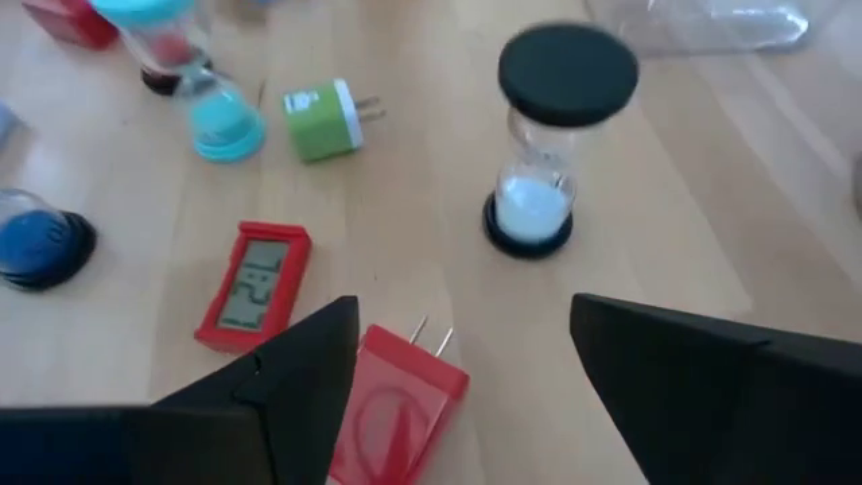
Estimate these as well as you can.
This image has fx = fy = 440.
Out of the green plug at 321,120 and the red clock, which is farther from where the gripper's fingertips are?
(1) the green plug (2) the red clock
1
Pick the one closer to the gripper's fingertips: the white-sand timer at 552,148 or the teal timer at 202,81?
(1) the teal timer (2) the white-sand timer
2
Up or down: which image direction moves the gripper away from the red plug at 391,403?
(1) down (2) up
2
